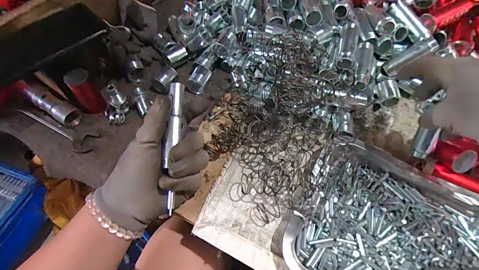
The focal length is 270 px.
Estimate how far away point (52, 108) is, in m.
0.361
